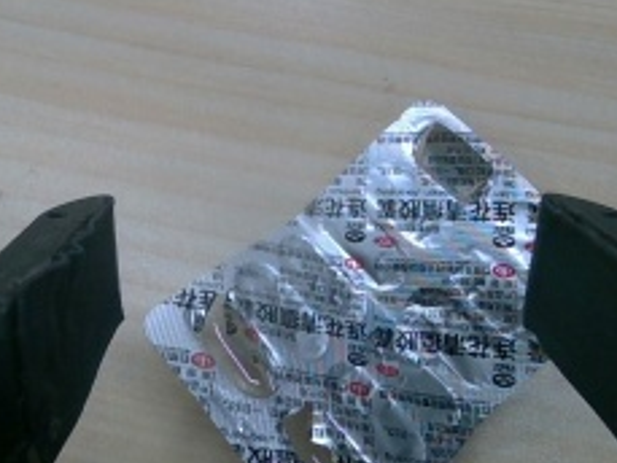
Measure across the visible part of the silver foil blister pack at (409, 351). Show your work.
Actual size: about 5.4 cm
Edges: (302, 214), (471, 430)
Size in pixels = sqrt((471 - 302)^2 + (430 - 214)^2) = 274 px
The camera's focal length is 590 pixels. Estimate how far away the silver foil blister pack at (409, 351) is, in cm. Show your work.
Distance = focal length * actual size / size in pixels = 590 * 5.4 / 274 = 11.6 cm
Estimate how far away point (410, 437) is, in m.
0.11
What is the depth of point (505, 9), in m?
0.17
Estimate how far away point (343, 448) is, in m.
0.11
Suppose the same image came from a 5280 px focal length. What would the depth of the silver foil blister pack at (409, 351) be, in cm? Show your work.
Distance = focal length * actual size / size in pixels = 5280 * 5.4 / 274 = 104.1 cm
